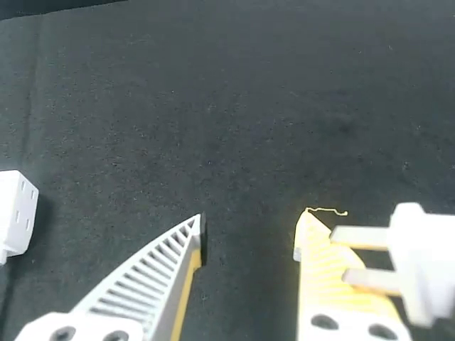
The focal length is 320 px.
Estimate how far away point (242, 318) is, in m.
0.186
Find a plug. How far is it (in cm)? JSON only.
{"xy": [421, 264], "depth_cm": 7.5}
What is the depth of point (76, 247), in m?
0.213
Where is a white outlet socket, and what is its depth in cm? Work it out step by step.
Pixel: (15, 213)
Edge pixels: (19, 172), (19, 254)
Size in the image = 254 - 172 = 82 px
Physical size ≈ 5.3 cm
Distance from the camera = focal length · physical size / size in the image = 320 · 5.3 / 82 = 20.7 cm
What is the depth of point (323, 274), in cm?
9.1
